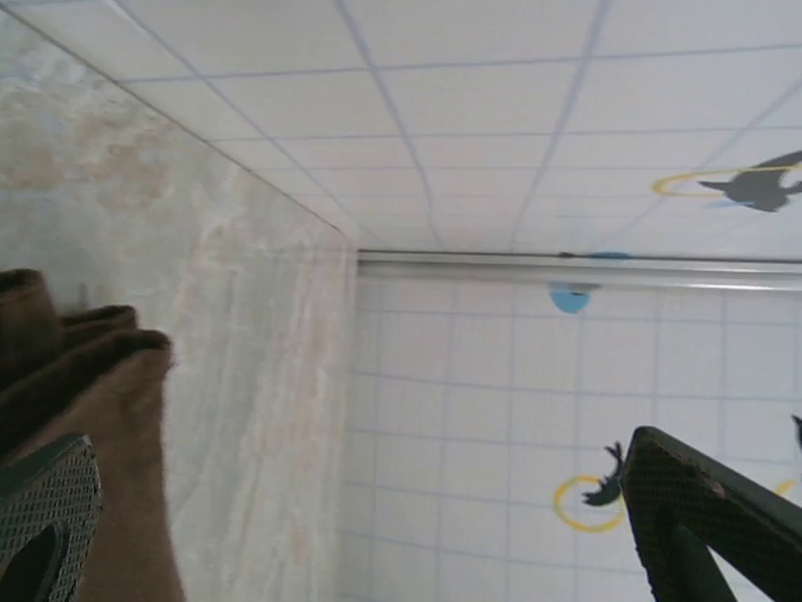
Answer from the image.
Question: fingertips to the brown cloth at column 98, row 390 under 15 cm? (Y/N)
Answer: Y

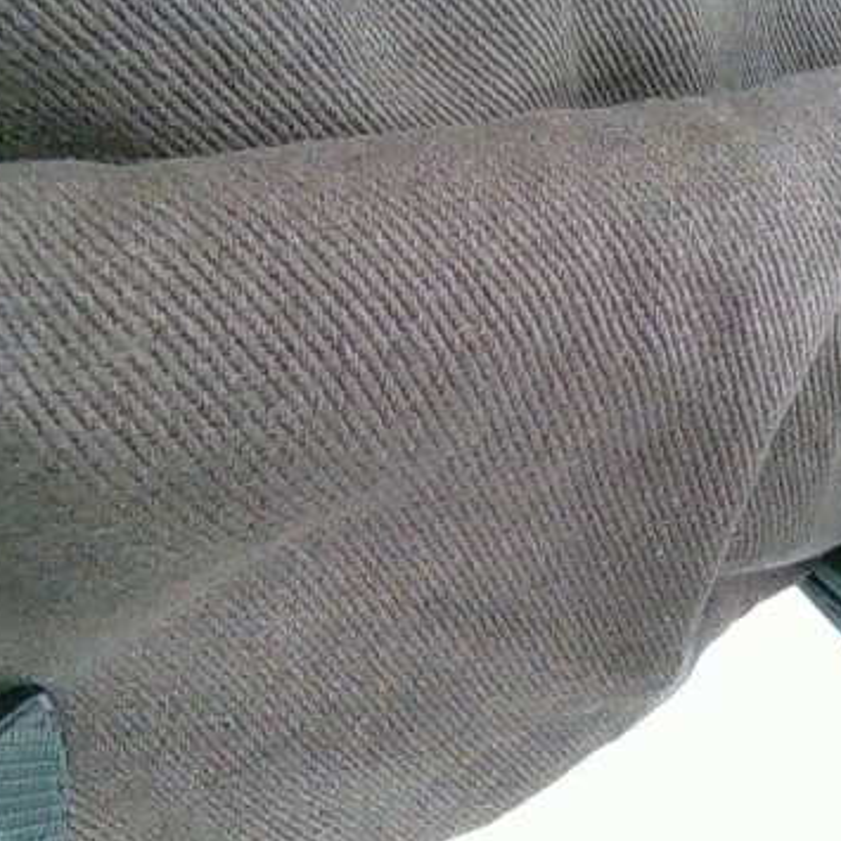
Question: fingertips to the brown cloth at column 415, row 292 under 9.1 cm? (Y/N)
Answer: Y

